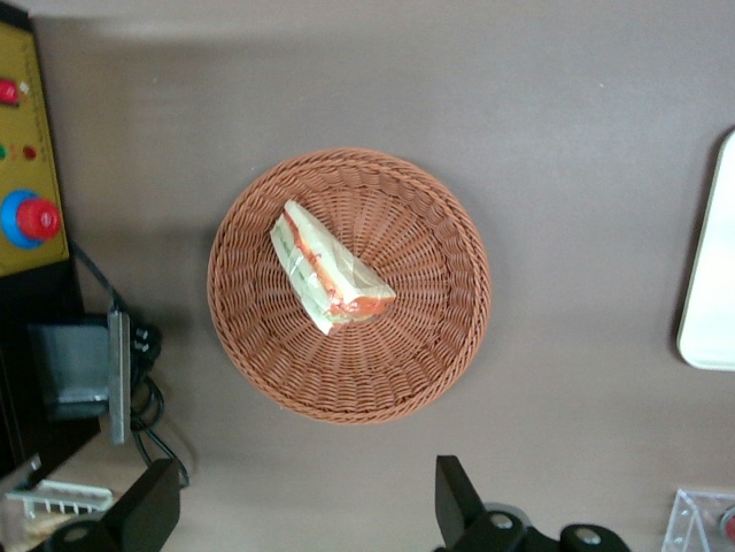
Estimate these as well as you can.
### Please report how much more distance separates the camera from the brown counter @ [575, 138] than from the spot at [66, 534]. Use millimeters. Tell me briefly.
Roughly 361 mm.

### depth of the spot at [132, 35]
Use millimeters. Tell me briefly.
Roughly 464 mm.

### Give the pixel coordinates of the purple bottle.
I can't answer that: there isn't a purple bottle in the photo.

